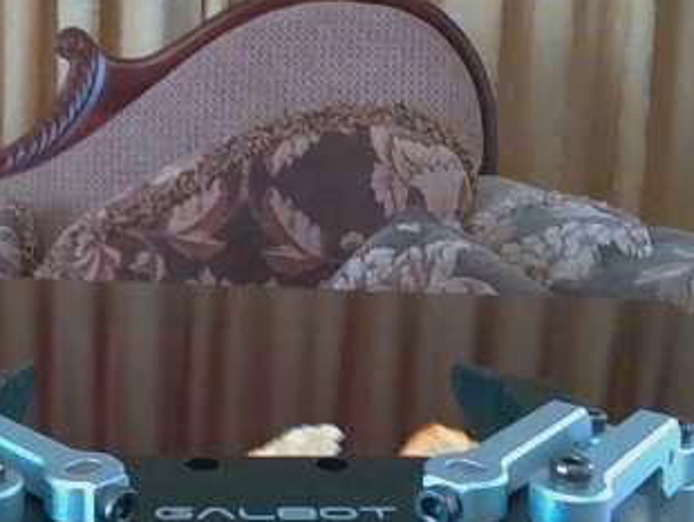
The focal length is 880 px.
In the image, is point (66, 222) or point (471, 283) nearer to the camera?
point (471, 283)

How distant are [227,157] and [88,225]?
0.824 feet

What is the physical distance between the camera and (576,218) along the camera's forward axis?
1284mm

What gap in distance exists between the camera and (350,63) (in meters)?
1.589

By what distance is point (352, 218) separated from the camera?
1390mm

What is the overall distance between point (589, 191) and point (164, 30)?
115.0 cm

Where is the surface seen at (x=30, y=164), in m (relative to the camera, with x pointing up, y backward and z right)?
(0.181, -1.588, -0.598)

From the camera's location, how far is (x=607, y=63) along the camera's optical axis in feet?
7.525

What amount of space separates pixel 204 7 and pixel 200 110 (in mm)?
609

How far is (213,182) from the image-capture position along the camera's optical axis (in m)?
1.389

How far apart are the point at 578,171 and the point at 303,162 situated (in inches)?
45.66

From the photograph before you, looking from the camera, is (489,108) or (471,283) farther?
(489,108)

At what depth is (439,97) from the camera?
64.27 inches

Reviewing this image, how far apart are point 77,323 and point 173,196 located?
0.994 meters

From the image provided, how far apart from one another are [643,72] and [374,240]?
4.469 ft

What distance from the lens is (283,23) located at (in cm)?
159.2

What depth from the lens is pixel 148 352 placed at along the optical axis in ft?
1.280

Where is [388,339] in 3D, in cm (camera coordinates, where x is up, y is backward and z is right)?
(-3.7, -43.6, 1.8)

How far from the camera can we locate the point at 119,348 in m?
0.393

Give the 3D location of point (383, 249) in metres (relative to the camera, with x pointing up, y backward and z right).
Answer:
(0.016, -1.122, 0.043)
